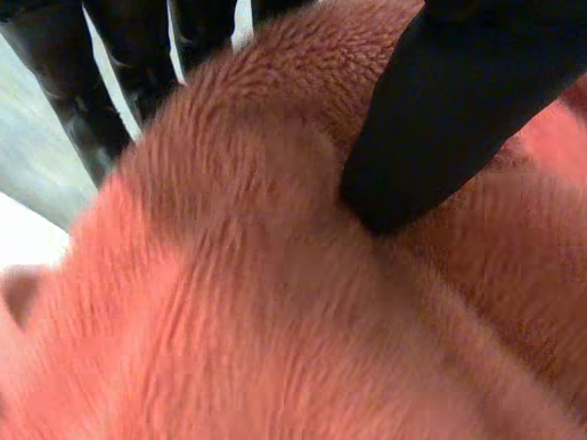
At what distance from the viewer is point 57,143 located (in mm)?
515

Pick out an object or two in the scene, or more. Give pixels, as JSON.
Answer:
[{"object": "orange towel", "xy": [244, 353]}]

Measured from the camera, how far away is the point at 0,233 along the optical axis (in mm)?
450

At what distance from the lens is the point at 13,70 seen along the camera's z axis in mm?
477

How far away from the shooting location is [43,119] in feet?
1.65
